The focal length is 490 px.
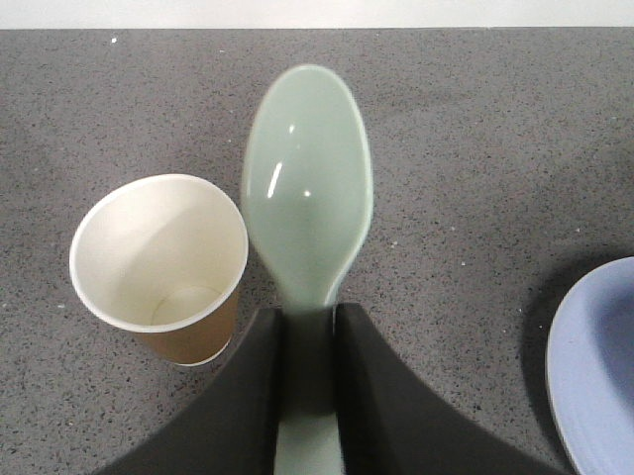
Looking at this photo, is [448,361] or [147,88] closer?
[448,361]

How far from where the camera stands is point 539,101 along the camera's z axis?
484 mm

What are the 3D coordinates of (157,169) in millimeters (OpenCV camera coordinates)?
(-127, -42, 423)

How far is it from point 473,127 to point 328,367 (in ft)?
1.331

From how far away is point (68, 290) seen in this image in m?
0.366

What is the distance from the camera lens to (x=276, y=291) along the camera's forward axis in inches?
13.88

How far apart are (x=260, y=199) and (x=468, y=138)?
376 mm

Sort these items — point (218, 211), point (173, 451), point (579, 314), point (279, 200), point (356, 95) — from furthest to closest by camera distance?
point (356, 95)
point (579, 314)
point (218, 211)
point (279, 200)
point (173, 451)

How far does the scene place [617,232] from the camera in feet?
1.316

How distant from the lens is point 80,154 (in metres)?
0.428

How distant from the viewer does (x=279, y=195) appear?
0.123 metres

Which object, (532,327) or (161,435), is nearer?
(161,435)

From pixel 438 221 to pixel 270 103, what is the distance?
0.304m

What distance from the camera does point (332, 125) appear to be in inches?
4.86

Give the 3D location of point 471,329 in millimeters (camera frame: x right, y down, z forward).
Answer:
(122, 81, 360)

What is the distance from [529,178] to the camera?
43.3cm

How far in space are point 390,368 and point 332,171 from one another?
52 mm
